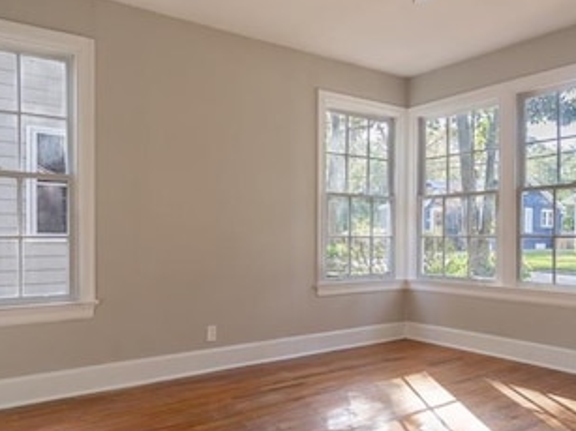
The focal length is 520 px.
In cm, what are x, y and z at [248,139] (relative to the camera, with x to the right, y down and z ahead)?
(-34, -66, 449)

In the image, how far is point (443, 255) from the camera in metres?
5.35

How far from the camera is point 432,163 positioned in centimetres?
549

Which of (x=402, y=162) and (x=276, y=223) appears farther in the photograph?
(x=402, y=162)

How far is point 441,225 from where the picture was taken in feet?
17.6

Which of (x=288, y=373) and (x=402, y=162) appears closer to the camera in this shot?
(x=288, y=373)

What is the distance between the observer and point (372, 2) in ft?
12.4

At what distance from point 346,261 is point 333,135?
1.27 metres

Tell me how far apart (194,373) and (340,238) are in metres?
1.94

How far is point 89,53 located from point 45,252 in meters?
1.43

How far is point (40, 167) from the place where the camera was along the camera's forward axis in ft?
11.7

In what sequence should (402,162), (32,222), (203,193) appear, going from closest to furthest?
(32,222)
(203,193)
(402,162)

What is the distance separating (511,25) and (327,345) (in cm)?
322

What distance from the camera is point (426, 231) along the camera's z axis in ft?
18.1

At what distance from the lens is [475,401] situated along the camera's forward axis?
11.3ft

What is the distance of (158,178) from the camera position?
3.99 meters

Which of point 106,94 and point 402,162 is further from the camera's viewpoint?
point 402,162

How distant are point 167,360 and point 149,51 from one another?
2.38m

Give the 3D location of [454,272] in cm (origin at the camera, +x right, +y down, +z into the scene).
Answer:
(169, 58, 523)

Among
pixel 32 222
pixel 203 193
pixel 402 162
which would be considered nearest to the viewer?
pixel 32 222

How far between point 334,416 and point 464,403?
0.91 m

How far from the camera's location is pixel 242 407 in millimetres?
3346

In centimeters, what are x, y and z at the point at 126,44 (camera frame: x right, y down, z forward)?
(-120, -128, 384)
